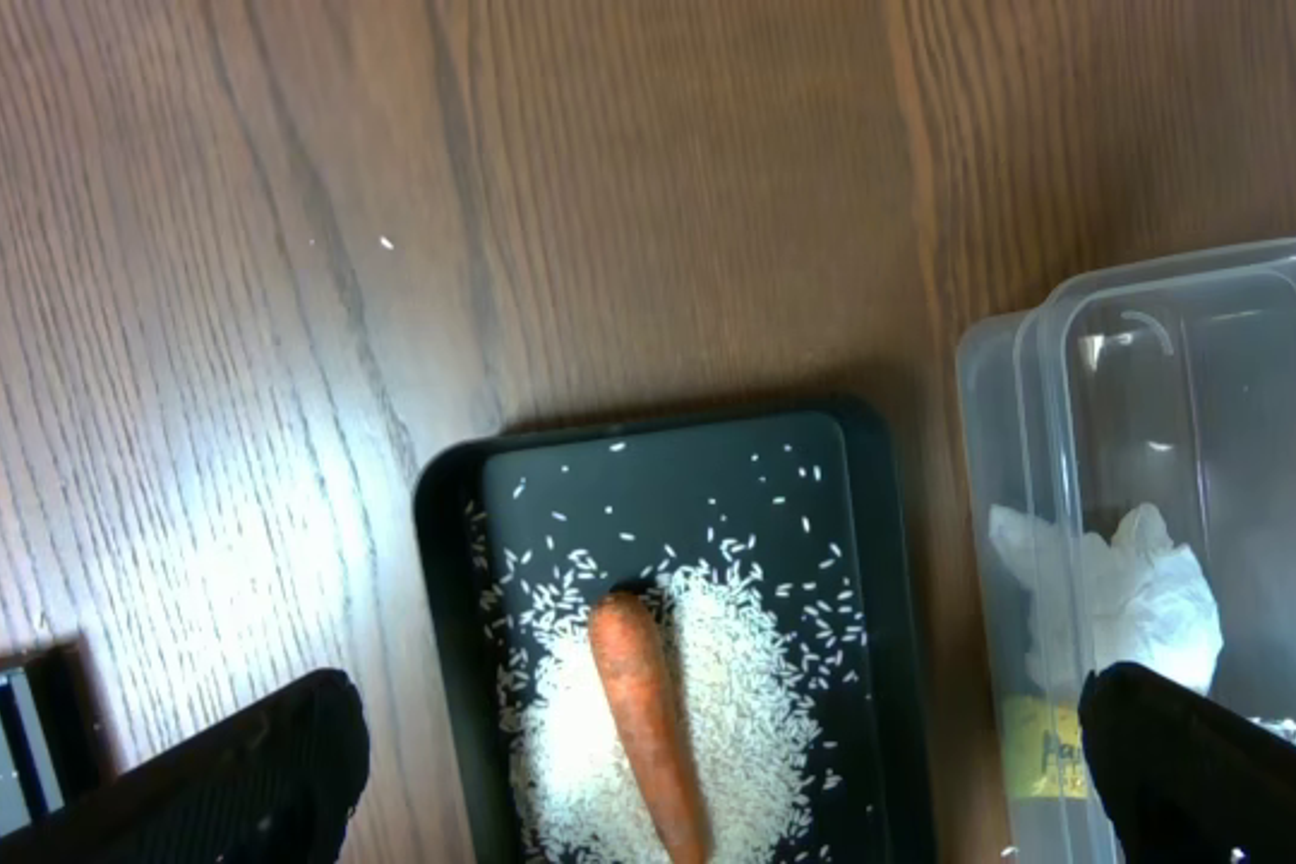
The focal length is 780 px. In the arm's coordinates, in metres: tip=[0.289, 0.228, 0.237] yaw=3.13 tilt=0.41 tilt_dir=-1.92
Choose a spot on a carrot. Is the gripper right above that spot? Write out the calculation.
Carrot: at (625, 634)
Going straight down, the gripper lands at: (634, 469)
Error right in the image ≈ -0.004 m
Error up in the image ≈ -0.065 m
Image right, in the arm's axes = (cos(yaw), sin(yaw)) = (cos(3.13), sin(3.13)) = (-1.000, 0.012)
Image up, in the arm's axes = (-sin(yaw), cos(yaw)) = (-0.012, -1.000)
Move = error right × image right + error up × image up = -0.004 × (-1.000, 0.012) + (-0.065) × (-0.012, -1.000) = (0.005, 0.065) m
Goal = tip + move = (0.289, 0.228) + (0.005, 0.065) = (0.294, 0.293) m
Length of the move = √(0.005² + 0.065²) = 0.065 m
Lined up (within 0.02 m)? 0.065 ≥ 0.02, so no
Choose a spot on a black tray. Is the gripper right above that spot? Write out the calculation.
Black tray: at (682, 464)
Going straight down, the gripper lands at: (634, 469)
Error right in the image ≈ 0.021 m
Error up in the image ≈ 0.001 m
Image right, in the arm's axes = (cos(yaw), sin(yaw)) = (cos(3.13), sin(3.13)) = (-1.000, 0.012)
Image up, in the arm's axes = (-sin(yaw), cos(yaw)) = (-0.012, -1.000)
Move = error right × image right + error up × image up = 0.021 × (-1.000, 0.012) + 0.001 × (-0.012, -1.000) = (-0.021, -0.001) m
Goal = tip + move = (0.289, 0.228) + (-0.021, -0.001) = (0.268, 0.227) m
Length of the move = √((-0.021)² + (-0.001)²) = 0.021 m
Lined up (within 0.02 m)? 0.021 ≥ 0.02, so no
